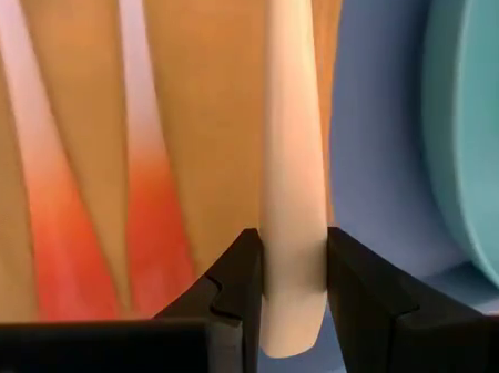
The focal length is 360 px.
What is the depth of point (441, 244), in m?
0.178
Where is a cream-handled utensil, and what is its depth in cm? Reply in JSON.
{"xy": [293, 185], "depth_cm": 8.7}
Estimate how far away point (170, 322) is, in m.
0.036
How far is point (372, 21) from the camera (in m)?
0.136
